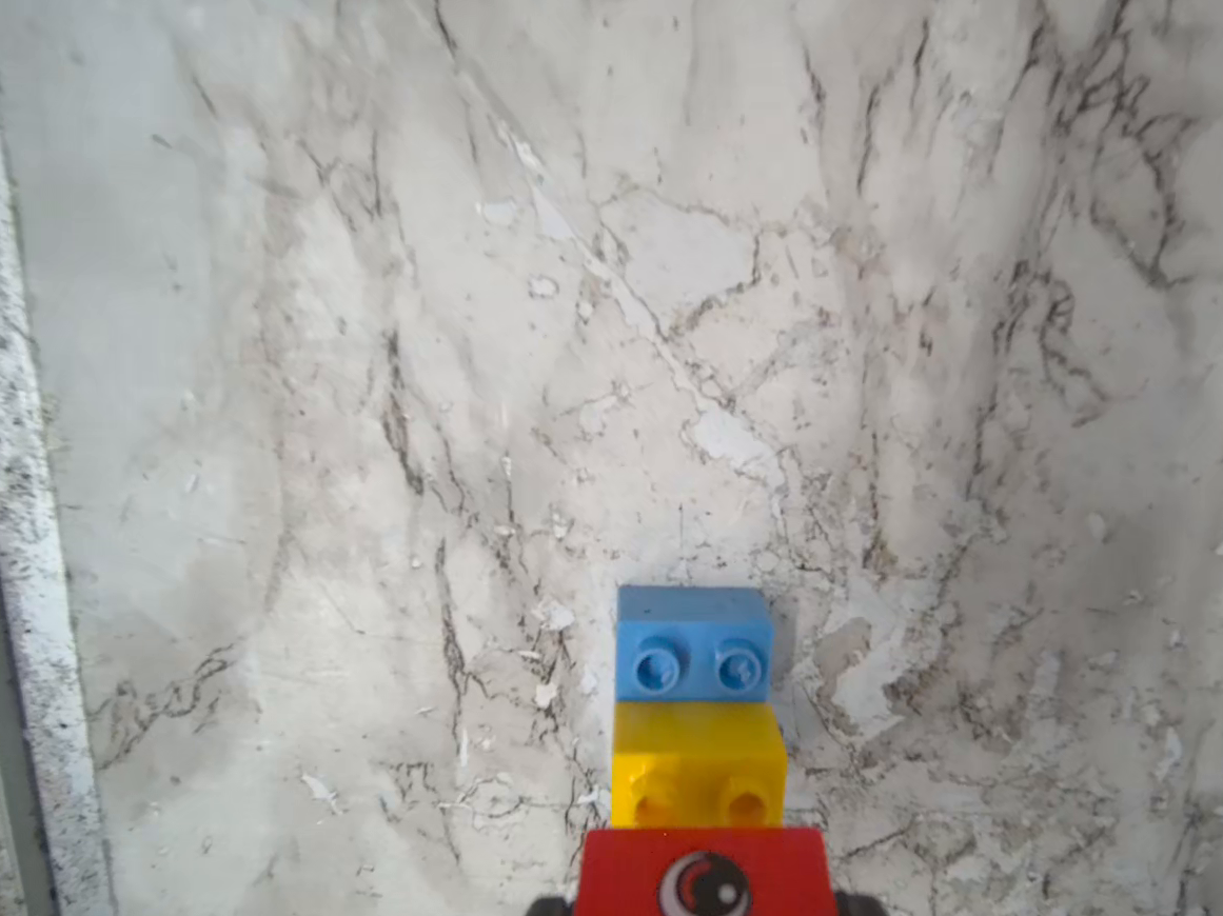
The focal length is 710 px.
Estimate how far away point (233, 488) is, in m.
0.144
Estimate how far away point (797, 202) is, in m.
0.139
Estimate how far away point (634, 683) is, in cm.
13.8
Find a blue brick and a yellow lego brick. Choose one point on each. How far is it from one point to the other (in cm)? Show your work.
Blue brick: at (692, 632), depth ≈ 14.1 cm
Yellow lego brick: at (698, 754), depth ≈ 12.8 cm
Difference across the image ≈ 1.9 cm
Depth difference = 14.1 − 12.8 = 1.3 cm
Distance = √(difference across the image² + depth difference²) = √(1.9² + 1.3²) = 2.3 cm
